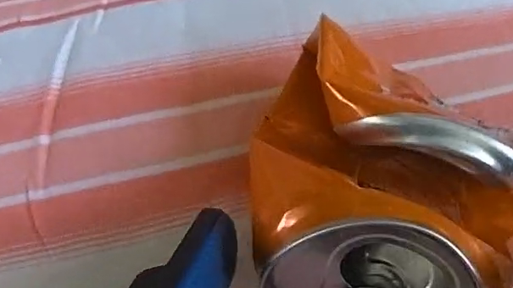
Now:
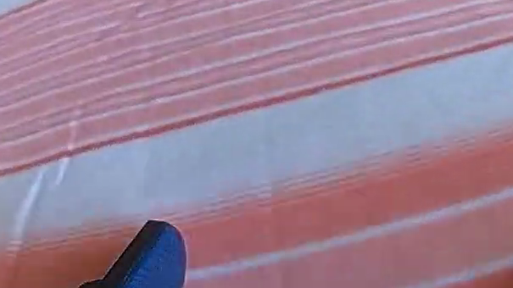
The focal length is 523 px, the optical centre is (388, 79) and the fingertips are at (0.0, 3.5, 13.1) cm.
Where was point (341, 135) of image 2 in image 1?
[342, 7]
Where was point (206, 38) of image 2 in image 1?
out of view
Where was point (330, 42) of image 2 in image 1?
out of view
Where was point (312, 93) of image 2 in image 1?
out of view
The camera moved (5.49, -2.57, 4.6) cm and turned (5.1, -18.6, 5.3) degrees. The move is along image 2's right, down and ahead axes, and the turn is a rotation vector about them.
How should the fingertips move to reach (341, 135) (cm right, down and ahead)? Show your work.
In image 1: (342, 7)
Lens distortion: small
With the camera's turn undone = (342, 7) rotated by (-5.1, 18.6, -5.3) degrees = (509, 50)
Shift in x = 509 - 341 = 168 px
Pixels from centre = 509 - 388 = 121 px
Depth = (focal length * move right - pixels from centre * move ahead) / shift = (523 * 5.49 - 121 * 4.6) / 168 = (2871.27 - 556.6) / 168 = 2314.67 / 168 = 13.8 cm
Right of the camera = (x - centre x) * depth / focal length = (341 - 388) * 13.8 / 523 = -1.2 cm
Down from the camera = (y - centre y) * depth / focal length = (135 - 79) * 13.8 / 523 = 1.5 cm
Offset = (right, down, depth) - fingertips = (-1.2, 1.5, 13.8) - (0.0, 3.5, 13.1) = (-1.2, -2.0, 0.7) cm
Would the fingertips close on that exact spot? maybe
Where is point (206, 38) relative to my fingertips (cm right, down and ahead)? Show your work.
In image 1: out of view, so can't triangulate
Estimated depth ~ 16.3 cm
Right of the camera ~ -5.9 cm
Down from the camera ~ -1.3 cm
Offset = (right, down, depth) - fingertips = (-5.9, -1.3, 16.3) - (0.0, 3.5, 13.1) = (-5.9, -4.8, 3.2) cm
Would the fingertips close on that exact spot? no
